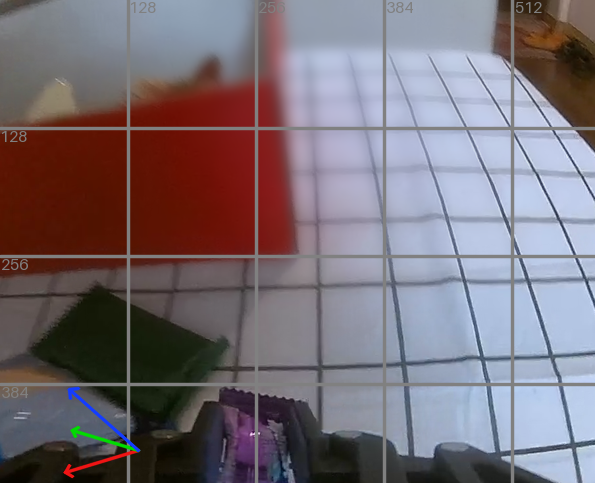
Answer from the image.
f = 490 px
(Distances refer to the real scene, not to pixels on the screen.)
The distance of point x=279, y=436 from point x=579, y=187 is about 0.282 m.
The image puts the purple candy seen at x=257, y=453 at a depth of 0.120 m.
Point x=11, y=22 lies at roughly 0.340 m from the camera.
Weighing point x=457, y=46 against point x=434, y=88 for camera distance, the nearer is point x=434, y=88.
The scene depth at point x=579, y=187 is 0.299 m.
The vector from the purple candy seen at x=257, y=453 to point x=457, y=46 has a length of 1.211 m.
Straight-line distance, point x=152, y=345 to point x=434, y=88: 0.309 m.
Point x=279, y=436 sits 0.124 m from the camera.
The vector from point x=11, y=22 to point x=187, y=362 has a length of 0.340 m.
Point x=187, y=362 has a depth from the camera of 0.209 m.
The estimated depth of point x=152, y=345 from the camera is 0.216 m.
